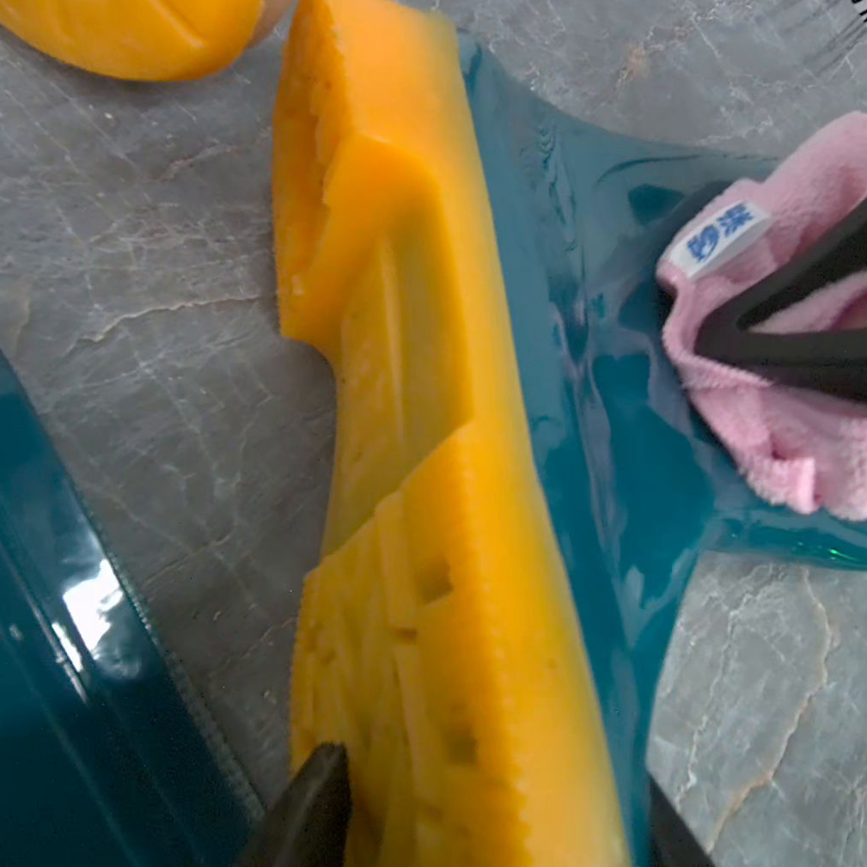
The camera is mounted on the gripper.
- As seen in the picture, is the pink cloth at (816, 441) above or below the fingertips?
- above
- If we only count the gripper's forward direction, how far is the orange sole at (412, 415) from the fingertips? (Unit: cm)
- 2.3 cm
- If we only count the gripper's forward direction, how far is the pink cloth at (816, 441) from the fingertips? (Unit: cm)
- 6.7 cm
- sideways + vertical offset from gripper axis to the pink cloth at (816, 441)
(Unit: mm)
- 86 mm to the right; 21 mm up
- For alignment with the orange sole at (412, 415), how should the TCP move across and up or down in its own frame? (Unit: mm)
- 10 mm to the left; 48 mm up
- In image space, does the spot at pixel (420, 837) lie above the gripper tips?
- no
